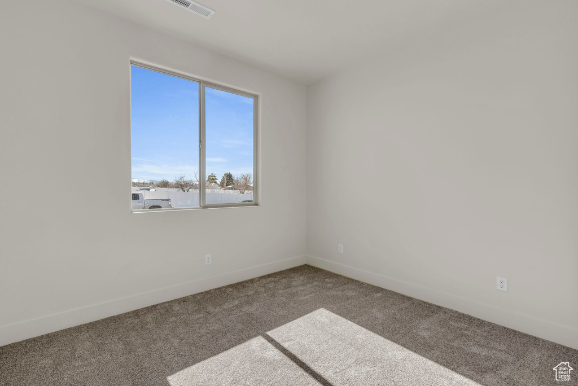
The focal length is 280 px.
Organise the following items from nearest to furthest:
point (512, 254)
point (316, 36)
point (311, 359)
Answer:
1. point (311, 359)
2. point (512, 254)
3. point (316, 36)

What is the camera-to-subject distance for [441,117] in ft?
9.07

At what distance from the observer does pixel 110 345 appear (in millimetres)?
2084

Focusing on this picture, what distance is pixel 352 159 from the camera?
11.8ft

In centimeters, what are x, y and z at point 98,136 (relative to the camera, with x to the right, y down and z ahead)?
(-167, -49, 248)

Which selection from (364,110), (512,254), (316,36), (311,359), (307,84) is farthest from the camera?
(307,84)

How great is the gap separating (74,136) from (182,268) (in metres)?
1.57

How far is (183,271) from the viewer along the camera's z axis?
3025 mm

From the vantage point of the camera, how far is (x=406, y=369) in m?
1.81

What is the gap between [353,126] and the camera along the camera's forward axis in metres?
3.59

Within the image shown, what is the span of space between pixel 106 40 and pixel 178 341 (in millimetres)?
2601

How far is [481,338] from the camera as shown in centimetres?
217

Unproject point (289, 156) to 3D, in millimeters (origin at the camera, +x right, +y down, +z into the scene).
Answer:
(12, -524, 4027)

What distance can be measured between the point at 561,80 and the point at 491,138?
22.4 inches

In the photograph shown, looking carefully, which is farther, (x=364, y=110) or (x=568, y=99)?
(x=364, y=110)

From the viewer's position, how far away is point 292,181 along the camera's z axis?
4078mm

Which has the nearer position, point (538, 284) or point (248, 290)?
point (538, 284)

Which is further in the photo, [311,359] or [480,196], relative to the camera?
[480,196]

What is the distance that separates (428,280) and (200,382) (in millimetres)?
2298

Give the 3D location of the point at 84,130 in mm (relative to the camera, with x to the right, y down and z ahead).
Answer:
(-1733, -530, 2414)

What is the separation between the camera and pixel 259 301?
9.53ft

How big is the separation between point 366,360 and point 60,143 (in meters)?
2.85

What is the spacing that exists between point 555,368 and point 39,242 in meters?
3.75
